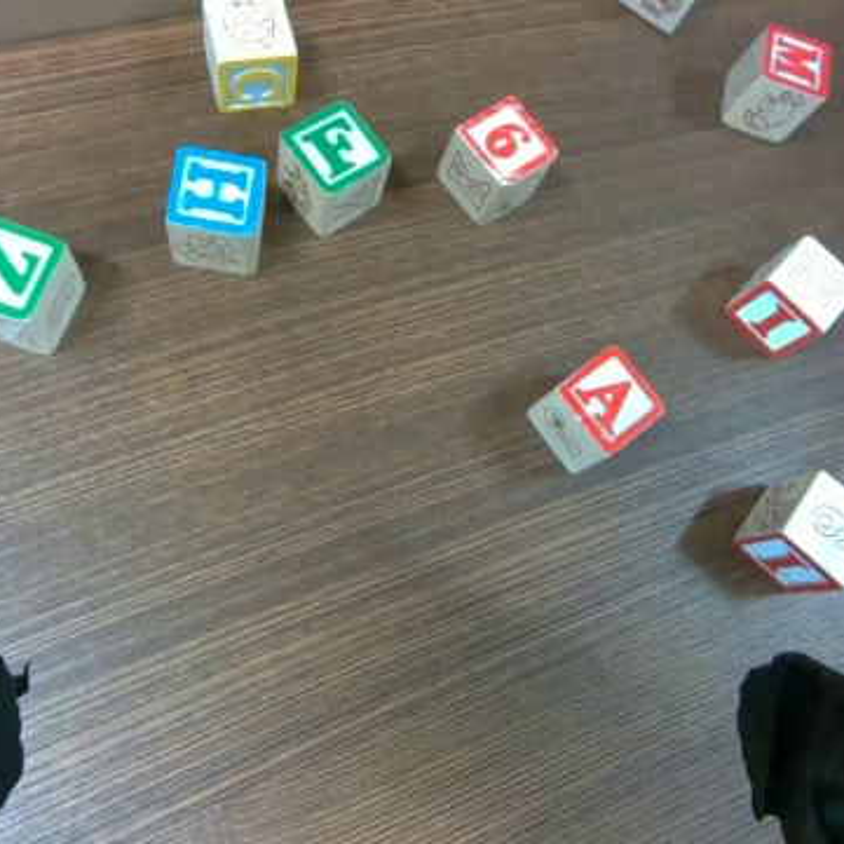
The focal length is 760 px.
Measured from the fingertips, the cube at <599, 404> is 18.2 centimetres away.
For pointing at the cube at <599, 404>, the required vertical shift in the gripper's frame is down.
